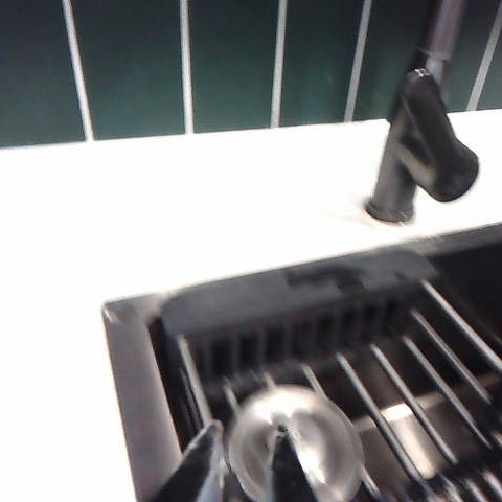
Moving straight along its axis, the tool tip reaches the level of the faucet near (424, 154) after twenty-eight centimetres.
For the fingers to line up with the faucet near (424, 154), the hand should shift ten centimetres to the right.
